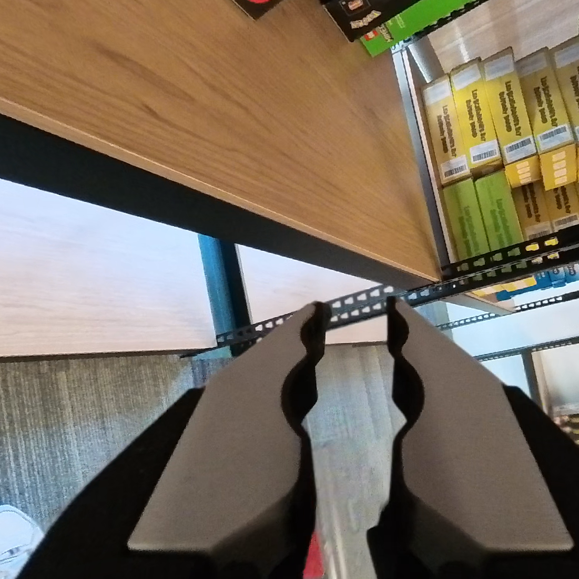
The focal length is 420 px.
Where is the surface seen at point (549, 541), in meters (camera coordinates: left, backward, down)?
(-0.039, -0.054, 0.038)

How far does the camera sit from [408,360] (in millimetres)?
98

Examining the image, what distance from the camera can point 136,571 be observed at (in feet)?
0.200

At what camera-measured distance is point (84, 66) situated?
0.247 meters

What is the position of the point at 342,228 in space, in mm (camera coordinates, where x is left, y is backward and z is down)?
(-61, -452, -60)

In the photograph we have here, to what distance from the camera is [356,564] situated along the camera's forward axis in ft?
4.614

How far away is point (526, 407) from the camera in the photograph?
0.079 meters

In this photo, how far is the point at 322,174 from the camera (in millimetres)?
448

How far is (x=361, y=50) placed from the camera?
693 millimetres

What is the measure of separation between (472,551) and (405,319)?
6.6cm

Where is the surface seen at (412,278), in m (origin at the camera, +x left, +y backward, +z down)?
(-0.205, -0.668, -0.015)

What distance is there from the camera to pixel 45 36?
0.234 meters

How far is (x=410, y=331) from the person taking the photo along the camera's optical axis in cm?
10.9
